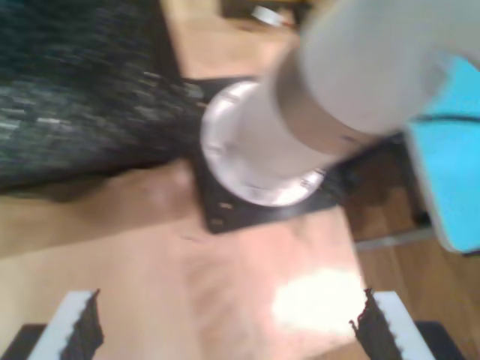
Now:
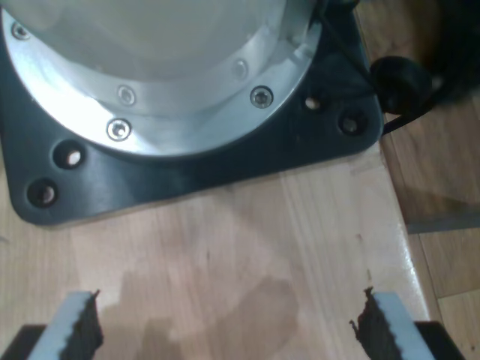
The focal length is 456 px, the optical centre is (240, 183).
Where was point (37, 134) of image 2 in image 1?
[215, 195]
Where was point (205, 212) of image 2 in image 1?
[279, 230]
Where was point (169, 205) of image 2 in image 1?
[265, 227]
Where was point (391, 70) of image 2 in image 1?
[344, 176]
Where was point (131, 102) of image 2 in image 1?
[260, 184]
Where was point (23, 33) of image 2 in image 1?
[213, 152]
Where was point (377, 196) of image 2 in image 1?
[341, 225]
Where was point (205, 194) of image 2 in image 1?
[279, 223]
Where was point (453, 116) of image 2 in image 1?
hidden
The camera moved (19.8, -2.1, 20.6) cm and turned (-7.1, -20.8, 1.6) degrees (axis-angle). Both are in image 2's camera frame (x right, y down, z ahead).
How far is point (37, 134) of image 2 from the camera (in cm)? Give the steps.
Match in image 1: (215, 195)
Lens distortion: small
Without the rotation = (215, 195) rotated by (7.1, 20.8, -1.6) degrees = (385, 135)
Parallax in x = 385 - 37 = 348 px
Pixels from centre = 385 - 240 = 145 px
Depth = (focal length * move right - pixels from centre * move ahead) / parallax = (456 * 19.8 - 145 * 20.6) / 348 = (9028.8 - 2987) / 348 = 6041.8 / 348 = 17.4 cm
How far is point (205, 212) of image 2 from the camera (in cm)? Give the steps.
Match in image 1: (279, 230)
Lens distortion: small
Without the rotation = (279, 230) rotated by (7.1, 20.8, -1.6) degrees = (459, 171)
Parallax in x = 459 - 205 = 254 px
Pixels from centre = 459 - 240 = 219 px
Depth = (focal length * move right - pixels from centre * move ahead) / parallax = (456 * 19.8 - 219 * 20.6) / 254 = (9028.8 - 4511.4) / 254 = 4517.4 / 254 = 17.8 cm
